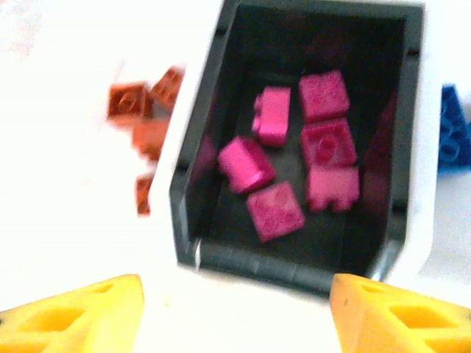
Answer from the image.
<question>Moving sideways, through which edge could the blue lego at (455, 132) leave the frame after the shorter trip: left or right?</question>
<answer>right</answer>
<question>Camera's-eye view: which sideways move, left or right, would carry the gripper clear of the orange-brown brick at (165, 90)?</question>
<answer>right</answer>
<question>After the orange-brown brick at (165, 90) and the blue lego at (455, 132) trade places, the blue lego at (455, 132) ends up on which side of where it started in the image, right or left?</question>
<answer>left</answer>
